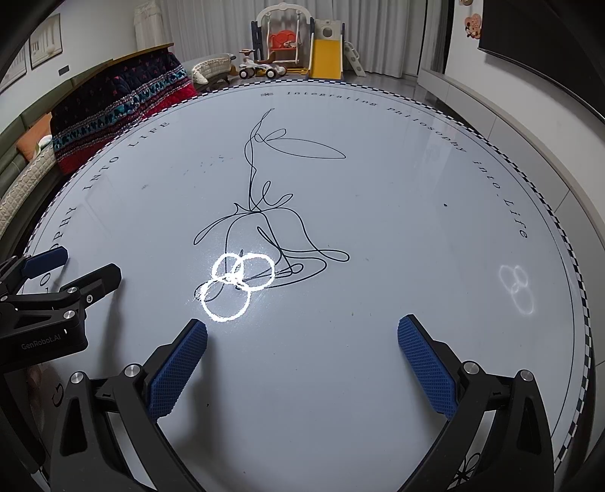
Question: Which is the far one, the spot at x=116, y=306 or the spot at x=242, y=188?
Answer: spot at x=242, y=188

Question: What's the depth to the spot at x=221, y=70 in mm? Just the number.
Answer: 1653

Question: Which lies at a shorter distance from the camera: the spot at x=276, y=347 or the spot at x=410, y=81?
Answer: spot at x=276, y=347

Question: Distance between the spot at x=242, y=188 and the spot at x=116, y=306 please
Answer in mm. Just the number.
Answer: 144

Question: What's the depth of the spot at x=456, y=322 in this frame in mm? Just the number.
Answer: 121

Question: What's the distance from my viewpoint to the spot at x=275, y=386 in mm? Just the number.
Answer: 105

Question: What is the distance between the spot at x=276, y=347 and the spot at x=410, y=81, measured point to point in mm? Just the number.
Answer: 3927

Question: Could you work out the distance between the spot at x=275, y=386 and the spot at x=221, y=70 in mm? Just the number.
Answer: 2561

